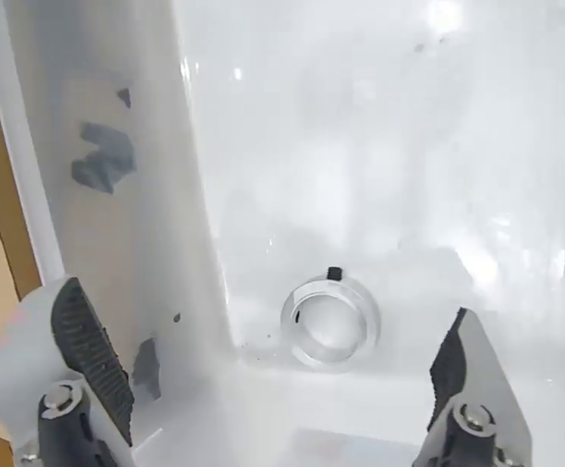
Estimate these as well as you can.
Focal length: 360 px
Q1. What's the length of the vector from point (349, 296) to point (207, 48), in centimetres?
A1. 14.7 centimetres

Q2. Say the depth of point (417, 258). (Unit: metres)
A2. 0.176 metres

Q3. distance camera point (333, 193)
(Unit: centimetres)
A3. 18.5 centimetres

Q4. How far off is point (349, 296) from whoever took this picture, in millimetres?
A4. 181 millimetres

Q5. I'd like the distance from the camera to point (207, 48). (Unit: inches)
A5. 7.8 inches

